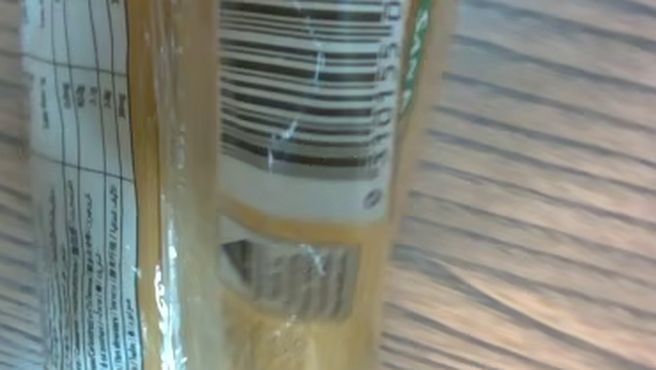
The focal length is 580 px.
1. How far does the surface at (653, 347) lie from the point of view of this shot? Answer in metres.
0.17 metres.
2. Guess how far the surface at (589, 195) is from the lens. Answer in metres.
0.15 metres.
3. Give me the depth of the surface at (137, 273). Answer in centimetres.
10 centimetres.
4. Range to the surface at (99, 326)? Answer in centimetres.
11 centimetres.
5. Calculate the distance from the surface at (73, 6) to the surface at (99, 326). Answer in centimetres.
6 centimetres.
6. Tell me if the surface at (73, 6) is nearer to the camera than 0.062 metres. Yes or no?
No.
